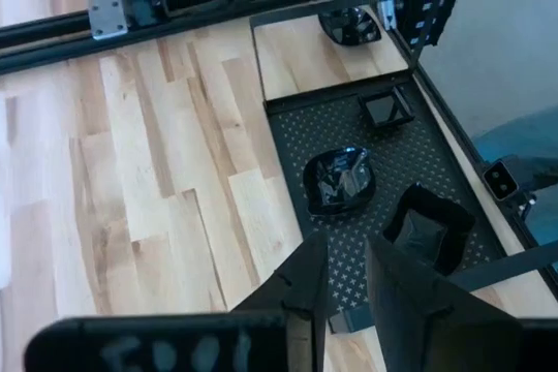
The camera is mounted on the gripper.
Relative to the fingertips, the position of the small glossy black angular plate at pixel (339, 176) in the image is higher.
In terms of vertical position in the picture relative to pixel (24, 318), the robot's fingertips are further up.
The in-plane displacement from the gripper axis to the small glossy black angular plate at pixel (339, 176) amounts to 1.3 centimeters right and 7.1 centimeters down.
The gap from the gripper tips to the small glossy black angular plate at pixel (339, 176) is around 30.8 centimeters.
